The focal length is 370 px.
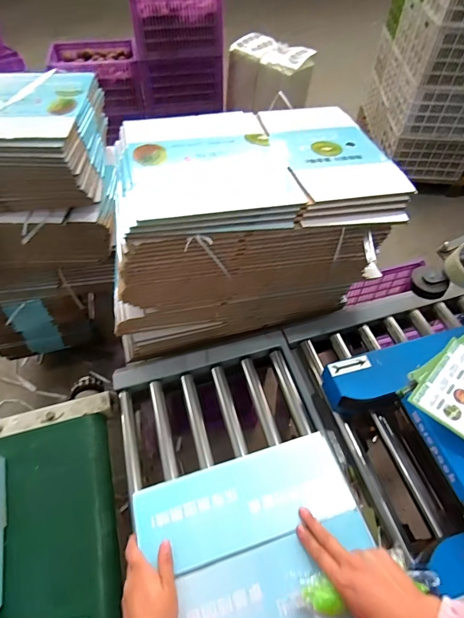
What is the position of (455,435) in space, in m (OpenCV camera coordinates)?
(0.306, 0.173, 0.505)

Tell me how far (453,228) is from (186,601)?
2293 millimetres

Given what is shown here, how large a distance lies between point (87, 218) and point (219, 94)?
4.927 feet

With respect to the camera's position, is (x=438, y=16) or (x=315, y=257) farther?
(x=438, y=16)

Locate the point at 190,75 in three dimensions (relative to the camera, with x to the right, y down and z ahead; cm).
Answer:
(-22.2, -124.9, 196.9)

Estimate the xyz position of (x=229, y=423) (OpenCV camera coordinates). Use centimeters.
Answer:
(-0.5, 22.9, 73.7)

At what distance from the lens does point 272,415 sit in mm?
744

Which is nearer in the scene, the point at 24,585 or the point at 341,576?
the point at 341,576

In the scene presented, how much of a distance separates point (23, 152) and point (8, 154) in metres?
0.03

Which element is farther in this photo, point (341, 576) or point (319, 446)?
point (319, 446)

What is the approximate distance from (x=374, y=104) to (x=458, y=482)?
2443mm

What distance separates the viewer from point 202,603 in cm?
45.1

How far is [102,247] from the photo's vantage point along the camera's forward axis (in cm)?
99.1

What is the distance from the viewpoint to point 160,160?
699 mm

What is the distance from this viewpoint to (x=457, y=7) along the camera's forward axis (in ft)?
4.81

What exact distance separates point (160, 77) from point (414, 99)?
1295 millimetres

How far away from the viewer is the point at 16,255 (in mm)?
1024

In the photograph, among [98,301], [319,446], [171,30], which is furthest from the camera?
[171,30]

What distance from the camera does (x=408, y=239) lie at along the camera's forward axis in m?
2.28

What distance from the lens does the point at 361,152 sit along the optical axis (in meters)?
0.75

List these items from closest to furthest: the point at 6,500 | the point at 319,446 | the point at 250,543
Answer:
the point at 250,543, the point at 319,446, the point at 6,500

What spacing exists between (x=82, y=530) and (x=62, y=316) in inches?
32.57

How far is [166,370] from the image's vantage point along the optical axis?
32.75 inches
